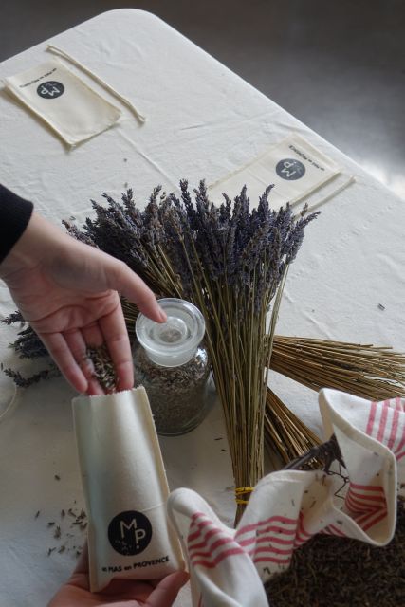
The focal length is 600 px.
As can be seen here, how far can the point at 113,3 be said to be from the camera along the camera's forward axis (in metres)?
3.01

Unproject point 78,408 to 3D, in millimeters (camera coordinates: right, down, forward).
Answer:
(-161, 136, 773)

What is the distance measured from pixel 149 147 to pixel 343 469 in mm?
817

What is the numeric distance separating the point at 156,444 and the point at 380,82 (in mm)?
2511

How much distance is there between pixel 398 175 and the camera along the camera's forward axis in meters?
2.47

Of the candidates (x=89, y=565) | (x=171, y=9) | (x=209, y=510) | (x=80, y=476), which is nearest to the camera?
(x=209, y=510)

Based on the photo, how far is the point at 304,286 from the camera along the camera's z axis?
1101 millimetres

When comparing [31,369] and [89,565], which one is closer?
[89,565]

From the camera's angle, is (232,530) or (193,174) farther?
(193,174)

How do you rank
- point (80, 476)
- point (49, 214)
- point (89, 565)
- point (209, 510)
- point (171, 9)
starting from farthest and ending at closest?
point (171, 9) → point (49, 214) → point (80, 476) → point (89, 565) → point (209, 510)

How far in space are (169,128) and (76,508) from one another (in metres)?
0.84

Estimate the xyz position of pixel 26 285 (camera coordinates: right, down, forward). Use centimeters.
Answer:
(-27, -3, 92)

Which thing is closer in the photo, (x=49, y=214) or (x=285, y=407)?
(x=285, y=407)

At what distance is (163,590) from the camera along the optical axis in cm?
71

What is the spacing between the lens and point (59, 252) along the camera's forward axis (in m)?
0.88

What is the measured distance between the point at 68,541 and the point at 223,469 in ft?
0.79

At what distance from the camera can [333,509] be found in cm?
65

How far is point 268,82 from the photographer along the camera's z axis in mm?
2779

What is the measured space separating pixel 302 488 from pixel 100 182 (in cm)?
81

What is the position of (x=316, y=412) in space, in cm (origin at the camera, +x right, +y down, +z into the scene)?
(18, 17, 94)

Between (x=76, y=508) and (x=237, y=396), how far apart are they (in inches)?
11.0

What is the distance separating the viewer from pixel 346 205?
47.6 inches

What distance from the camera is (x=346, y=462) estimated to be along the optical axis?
669 mm
